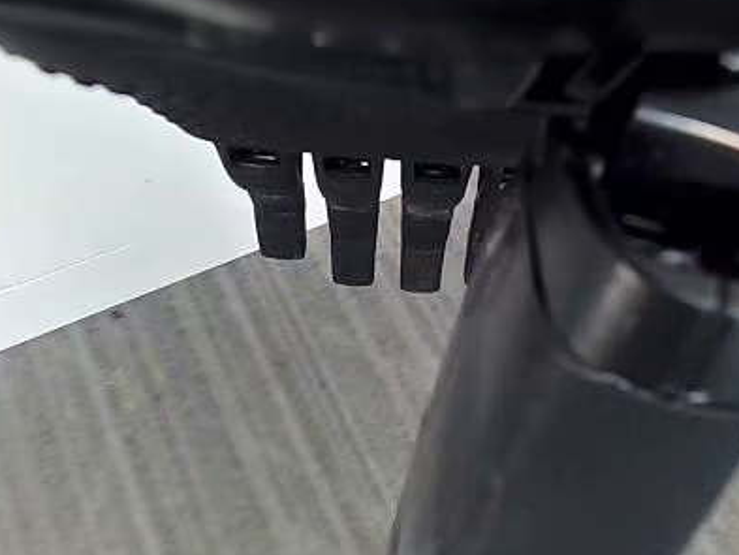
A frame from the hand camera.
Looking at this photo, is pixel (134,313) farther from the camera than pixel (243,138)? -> yes
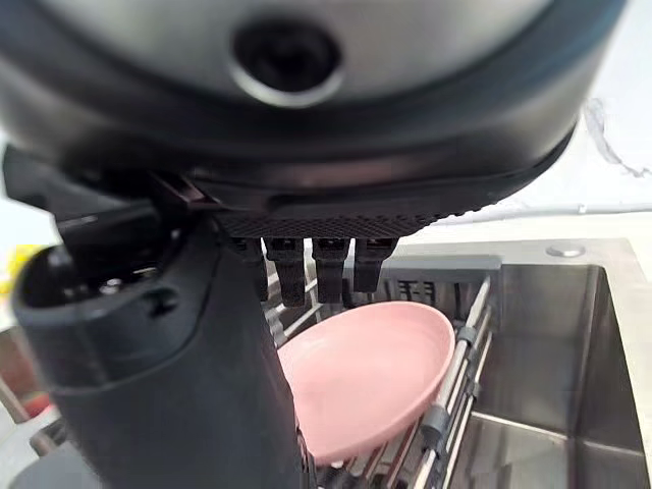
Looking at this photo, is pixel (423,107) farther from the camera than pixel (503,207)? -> no
